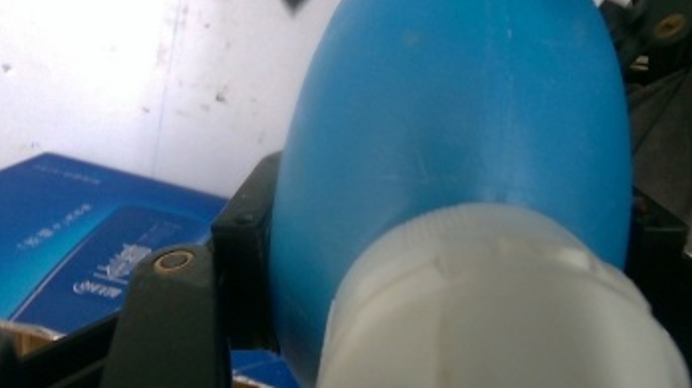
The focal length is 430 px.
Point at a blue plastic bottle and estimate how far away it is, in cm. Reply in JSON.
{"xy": [462, 108], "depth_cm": 7.3}
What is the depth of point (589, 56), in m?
0.08
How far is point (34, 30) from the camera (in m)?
0.30
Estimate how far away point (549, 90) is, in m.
0.07
